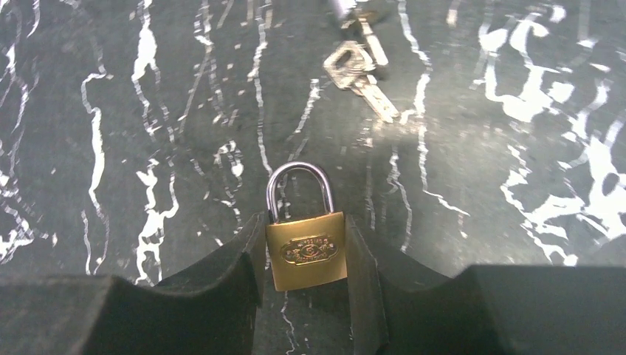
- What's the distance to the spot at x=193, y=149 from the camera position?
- 17.3 centimetres
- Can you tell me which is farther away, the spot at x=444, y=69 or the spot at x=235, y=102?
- the spot at x=235, y=102
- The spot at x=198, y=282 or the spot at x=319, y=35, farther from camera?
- the spot at x=319, y=35
